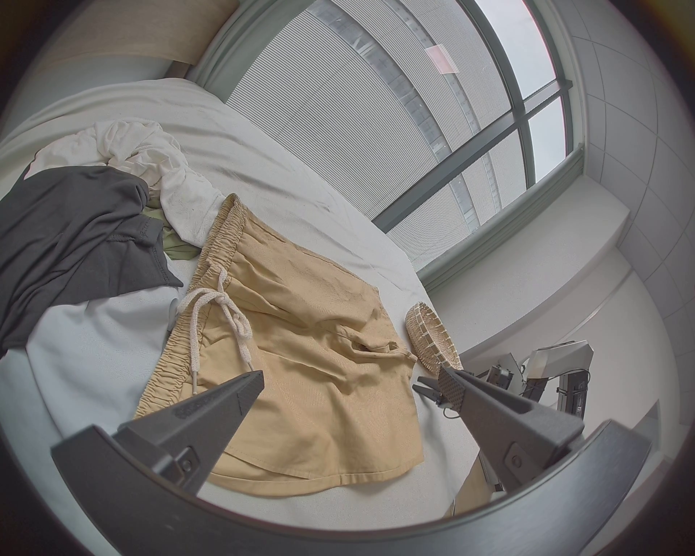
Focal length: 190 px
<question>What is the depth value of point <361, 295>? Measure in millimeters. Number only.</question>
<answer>435</answer>
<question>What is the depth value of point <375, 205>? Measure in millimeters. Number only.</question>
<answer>1401</answer>
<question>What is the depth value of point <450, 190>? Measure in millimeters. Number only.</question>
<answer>1288</answer>
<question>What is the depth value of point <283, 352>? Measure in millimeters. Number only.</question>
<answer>227</answer>
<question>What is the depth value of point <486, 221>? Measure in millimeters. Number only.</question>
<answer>1551</answer>
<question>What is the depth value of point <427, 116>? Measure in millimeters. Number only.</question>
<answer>943</answer>
